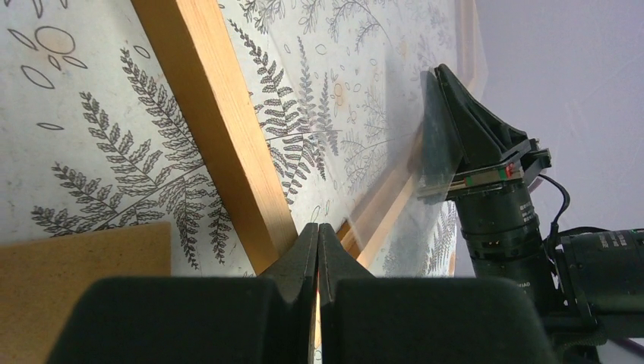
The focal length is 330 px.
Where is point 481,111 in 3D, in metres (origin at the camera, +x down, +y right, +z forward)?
(-0.057, 0.120, 0.247)

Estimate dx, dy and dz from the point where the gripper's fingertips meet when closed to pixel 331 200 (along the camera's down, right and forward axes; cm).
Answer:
(-0.9, 0.7, 5.2)

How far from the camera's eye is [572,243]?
9.57 inches

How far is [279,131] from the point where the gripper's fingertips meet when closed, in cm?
4.9

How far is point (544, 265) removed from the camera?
0.252 meters

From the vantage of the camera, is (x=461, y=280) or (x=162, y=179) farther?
(x=162, y=179)

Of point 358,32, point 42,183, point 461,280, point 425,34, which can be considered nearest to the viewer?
point 461,280

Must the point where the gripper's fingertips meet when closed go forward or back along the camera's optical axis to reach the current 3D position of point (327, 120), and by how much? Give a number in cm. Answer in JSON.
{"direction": "forward", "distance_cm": 4.1}

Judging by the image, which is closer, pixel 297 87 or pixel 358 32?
pixel 297 87

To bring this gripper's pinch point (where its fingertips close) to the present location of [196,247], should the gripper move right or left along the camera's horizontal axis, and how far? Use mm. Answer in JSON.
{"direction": "left", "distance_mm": 46}

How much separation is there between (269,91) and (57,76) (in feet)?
0.263

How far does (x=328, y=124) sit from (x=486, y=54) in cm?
45.9

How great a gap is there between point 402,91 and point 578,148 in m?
0.373

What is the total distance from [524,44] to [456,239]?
323 mm

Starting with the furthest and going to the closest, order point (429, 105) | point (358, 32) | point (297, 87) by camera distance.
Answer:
point (429, 105)
point (358, 32)
point (297, 87)

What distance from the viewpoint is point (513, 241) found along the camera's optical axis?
250 millimetres

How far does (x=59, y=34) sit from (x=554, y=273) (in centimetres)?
32.7

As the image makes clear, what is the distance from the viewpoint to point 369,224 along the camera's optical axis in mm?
217

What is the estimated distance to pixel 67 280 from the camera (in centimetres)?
8.7

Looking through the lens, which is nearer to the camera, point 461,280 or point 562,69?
point 461,280

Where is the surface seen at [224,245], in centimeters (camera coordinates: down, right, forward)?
(2.5, -4.1, 13.4)

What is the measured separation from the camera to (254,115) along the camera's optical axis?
0.115 metres

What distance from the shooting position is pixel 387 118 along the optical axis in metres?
0.261

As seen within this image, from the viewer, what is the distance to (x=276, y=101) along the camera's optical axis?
6.04 inches

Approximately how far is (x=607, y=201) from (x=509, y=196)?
0.363 meters

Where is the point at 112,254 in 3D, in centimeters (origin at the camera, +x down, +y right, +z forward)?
(2.0, -6.3, 9.6)

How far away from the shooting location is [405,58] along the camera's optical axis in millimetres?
284
